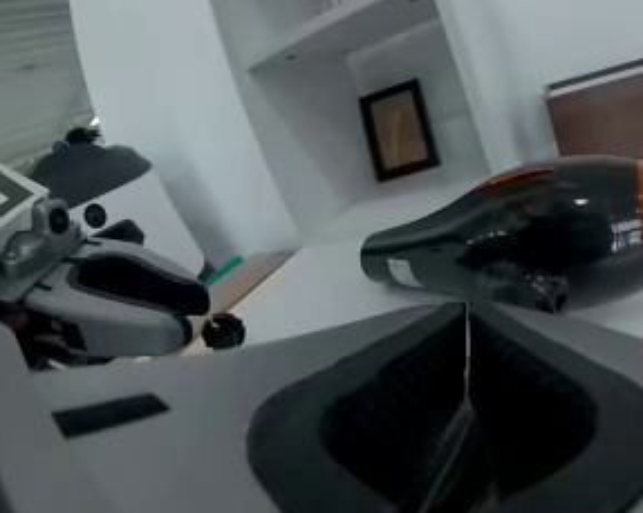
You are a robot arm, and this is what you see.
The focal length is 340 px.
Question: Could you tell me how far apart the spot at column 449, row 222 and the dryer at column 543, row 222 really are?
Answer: 66 millimetres.

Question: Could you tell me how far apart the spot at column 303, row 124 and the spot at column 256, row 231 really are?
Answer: 538 millimetres.

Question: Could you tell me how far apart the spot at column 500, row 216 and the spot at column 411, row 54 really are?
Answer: 448 millimetres.

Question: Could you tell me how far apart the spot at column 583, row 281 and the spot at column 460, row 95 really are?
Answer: 442 millimetres.

